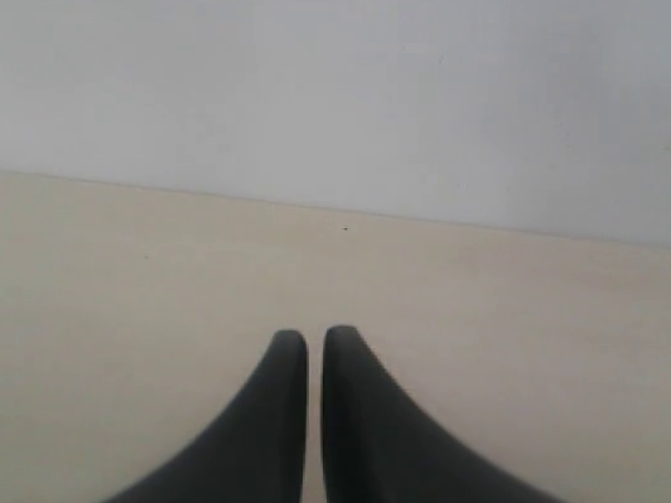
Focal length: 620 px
Of the spot at (x=329, y=125) and the spot at (x=391, y=431), which sits deeper in the scene? The spot at (x=329, y=125)
Please estimate how far the spot at (x=329, y=125) lies from the spot at (x=413, y=129). (Unit: centimetres) 8.7 centimetres
Range to the spot at (x=595, y=42) in centimetres? 59.1 centimetres
Report the depth value at the spot at (x=319, y=353). (Unit: centimetres) 10.9 centimetres
How much distance lies between the spot at (x=319, y=353) and the spot at (x=618, y=78), point to point in centimetres? 59.6 centimetres
